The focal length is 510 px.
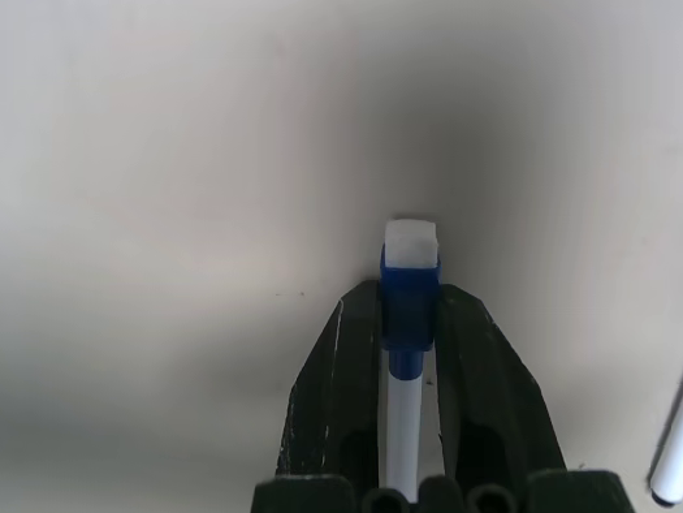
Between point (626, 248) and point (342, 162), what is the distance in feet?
0.24

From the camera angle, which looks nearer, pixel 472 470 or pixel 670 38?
pixel 472 470

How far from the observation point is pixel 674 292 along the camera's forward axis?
0.430ft

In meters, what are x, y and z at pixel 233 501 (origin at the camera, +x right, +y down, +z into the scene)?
(-0.036, 0.081, 0.171)

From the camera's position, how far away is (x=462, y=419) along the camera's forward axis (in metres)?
0.08

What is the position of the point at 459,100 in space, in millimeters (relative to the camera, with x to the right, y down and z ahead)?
(26, -34, 112)

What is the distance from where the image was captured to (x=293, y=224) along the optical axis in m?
0.13

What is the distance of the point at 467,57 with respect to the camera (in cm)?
10.8

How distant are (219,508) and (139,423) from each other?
0.140 feet

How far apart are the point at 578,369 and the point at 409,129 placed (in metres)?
0.08

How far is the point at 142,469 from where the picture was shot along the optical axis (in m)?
0.17

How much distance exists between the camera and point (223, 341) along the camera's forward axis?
143 millimetres

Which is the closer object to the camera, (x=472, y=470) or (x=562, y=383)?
(x=472, y=470)

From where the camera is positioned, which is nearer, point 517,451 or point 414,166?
point 517,451

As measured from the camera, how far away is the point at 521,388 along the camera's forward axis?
8.5cm

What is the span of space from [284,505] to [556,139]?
95mm

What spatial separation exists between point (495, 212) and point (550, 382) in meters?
0.06

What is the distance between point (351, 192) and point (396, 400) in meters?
0.06

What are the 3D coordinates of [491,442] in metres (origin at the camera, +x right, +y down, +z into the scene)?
(0.023, 0.028, 0.078)

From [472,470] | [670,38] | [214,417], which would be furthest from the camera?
[214,417]

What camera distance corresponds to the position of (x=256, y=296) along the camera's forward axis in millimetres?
136

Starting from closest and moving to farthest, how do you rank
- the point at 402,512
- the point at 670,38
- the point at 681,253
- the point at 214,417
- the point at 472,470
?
the point at 402,512
the point at 472,470
the point at 670,38
the point at 681,253
the point at 214,417

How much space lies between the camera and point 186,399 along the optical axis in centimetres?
15.2
